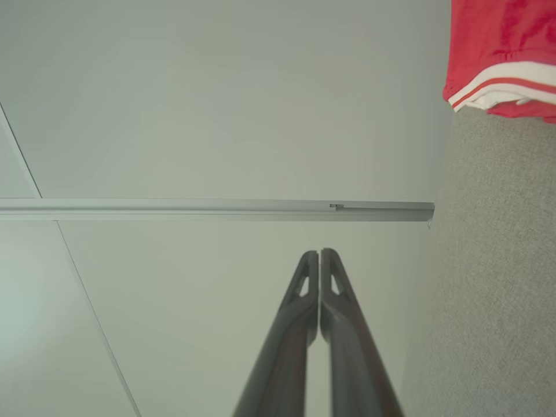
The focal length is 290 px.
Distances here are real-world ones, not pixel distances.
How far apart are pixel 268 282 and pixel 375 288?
0.31 meters

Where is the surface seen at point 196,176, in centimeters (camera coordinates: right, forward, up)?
(-19.9, 73.9, 7.7)

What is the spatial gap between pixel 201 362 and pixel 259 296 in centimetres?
35.4

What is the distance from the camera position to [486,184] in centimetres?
26.3

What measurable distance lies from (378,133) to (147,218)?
60.7cm

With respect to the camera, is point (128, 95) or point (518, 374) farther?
point (128, 95)

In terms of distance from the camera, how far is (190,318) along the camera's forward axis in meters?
0.90

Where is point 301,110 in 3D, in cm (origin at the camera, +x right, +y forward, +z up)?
(5.2, 64.5, 21.4)

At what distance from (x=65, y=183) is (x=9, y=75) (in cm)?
26.0

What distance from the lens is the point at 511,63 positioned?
154 millimetres

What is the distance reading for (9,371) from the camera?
1.09 meters

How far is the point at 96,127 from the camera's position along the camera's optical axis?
734 millimetres

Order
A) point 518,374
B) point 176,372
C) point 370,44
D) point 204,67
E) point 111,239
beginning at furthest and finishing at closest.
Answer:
point 176,372
point 111,239
point 204,67
point 370,44
point 518,374

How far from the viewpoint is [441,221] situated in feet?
1.25

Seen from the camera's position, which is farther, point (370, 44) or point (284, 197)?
point (284, 197)

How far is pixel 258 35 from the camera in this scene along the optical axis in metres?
0.61

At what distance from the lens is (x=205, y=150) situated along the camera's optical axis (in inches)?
28.03

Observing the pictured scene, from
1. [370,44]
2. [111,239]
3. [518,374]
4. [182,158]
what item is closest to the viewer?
[518,374]

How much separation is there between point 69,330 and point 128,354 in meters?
0.20

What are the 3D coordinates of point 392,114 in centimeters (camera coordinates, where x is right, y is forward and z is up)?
(24.8, 61.2, 20.5)

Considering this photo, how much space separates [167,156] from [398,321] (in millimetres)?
784

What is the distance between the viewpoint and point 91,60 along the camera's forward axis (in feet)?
2.23

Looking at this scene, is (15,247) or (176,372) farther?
(176,372)
